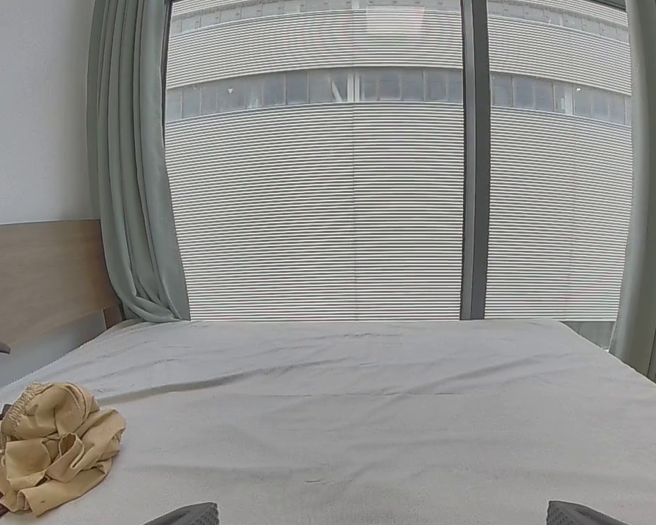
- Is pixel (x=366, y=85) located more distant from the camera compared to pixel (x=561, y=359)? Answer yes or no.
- Yes.
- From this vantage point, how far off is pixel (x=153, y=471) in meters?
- 0.53 m.
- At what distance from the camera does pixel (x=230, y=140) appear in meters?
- 1.60 m.
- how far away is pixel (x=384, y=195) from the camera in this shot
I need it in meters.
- 1.56 m.
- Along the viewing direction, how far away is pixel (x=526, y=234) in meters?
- 1.38 m.
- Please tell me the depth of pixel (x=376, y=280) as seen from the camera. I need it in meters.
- 1.59 m.
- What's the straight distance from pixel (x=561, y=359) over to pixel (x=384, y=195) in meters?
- 0.99 m.
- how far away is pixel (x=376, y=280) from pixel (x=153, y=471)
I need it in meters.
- 1.22 m.
